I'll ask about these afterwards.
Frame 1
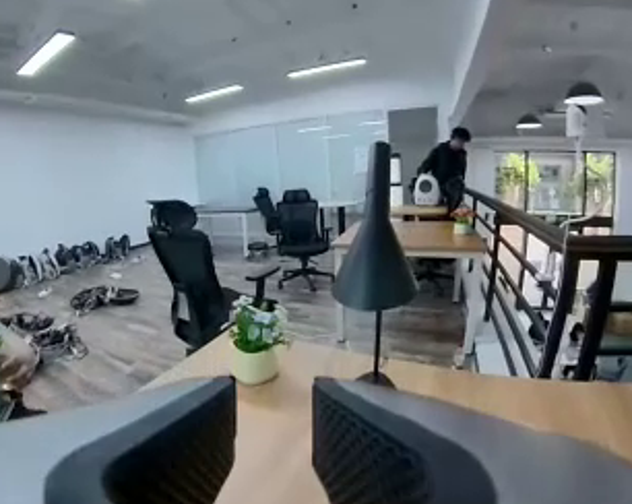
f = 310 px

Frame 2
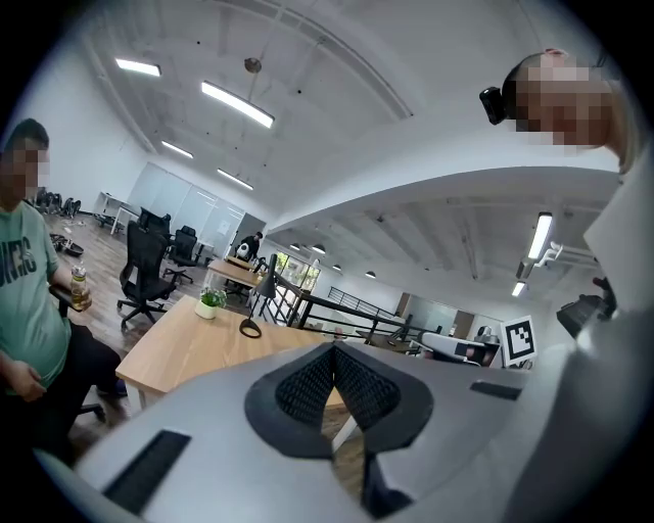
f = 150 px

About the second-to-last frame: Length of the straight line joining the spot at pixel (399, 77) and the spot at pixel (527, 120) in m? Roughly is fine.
2.8
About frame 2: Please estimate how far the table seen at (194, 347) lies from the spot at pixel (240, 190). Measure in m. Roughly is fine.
5.7
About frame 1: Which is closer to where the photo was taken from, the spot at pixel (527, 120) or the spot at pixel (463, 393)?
spot at pixel (463, 393)
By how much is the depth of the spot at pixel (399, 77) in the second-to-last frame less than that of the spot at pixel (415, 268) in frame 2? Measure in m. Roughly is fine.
1.2
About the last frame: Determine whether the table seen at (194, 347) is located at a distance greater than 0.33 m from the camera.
Yes
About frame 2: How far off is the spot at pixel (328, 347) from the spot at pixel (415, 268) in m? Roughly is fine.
6.8
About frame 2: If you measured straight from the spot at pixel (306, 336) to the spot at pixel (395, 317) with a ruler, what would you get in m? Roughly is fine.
6.1
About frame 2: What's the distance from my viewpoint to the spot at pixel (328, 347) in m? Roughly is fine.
0.1
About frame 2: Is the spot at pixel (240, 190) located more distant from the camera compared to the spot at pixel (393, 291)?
No
